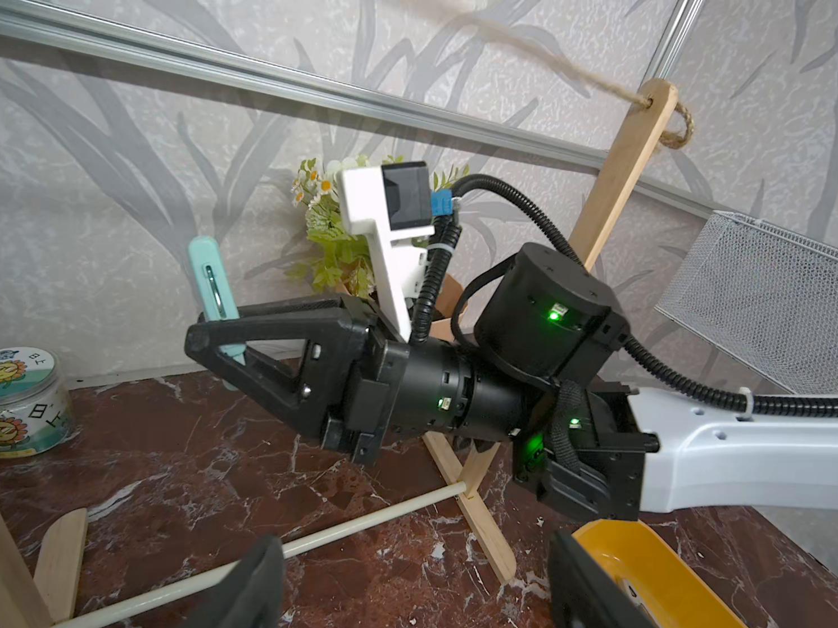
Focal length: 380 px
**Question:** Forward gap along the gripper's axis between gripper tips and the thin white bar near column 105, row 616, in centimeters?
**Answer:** 11.7 cm

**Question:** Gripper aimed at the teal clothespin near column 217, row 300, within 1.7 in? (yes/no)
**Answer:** no

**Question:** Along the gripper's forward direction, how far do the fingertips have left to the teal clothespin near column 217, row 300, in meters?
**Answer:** 0.108 m

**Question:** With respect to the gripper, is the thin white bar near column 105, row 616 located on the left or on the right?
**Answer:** left

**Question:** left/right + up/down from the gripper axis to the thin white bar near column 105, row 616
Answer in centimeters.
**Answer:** left 25.6 cm, down 24.6 cm

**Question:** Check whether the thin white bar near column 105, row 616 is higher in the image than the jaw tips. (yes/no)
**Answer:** no

